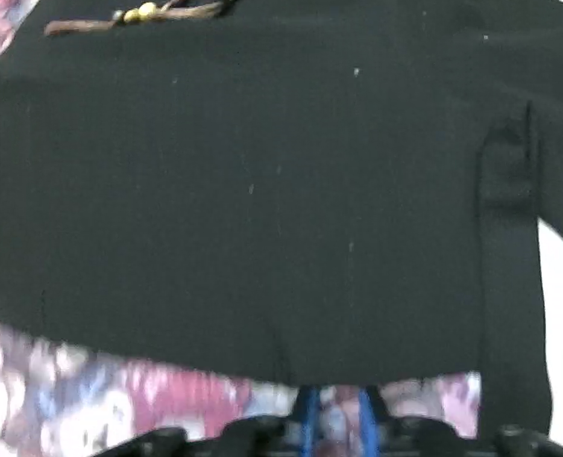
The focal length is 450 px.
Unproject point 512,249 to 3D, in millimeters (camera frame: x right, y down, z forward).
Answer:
(95, 7, 168)

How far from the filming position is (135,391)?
0.438 ft

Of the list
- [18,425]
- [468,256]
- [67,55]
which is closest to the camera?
[18,425]

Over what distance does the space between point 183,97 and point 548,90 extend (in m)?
0.211

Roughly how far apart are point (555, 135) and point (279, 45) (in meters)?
0.156

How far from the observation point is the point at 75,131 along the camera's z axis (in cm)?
18.9

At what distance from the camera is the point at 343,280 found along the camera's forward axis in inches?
6.18

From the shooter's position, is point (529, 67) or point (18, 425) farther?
point (529, 67)

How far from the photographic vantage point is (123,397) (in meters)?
0.132

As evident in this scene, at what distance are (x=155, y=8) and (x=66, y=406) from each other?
222 mm

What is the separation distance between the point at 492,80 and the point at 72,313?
0.775 ft

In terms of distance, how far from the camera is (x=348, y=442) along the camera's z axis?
0.130m

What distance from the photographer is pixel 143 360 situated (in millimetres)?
139

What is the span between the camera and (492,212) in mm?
177

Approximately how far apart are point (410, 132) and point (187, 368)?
138 millimetres

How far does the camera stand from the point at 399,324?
0.491ft

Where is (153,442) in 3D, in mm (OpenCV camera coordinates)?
(-28, 44, 84)

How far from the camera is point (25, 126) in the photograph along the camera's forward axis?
190 mm

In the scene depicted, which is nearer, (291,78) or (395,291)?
(395,291)

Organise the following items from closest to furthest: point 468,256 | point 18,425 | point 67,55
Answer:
point 18,425, point 468,256, point 67,55

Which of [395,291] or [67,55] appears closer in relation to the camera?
[395,291]

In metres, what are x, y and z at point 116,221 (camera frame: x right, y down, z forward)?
(-0.064, -0.004, 0.165)

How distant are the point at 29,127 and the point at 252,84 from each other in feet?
0.365
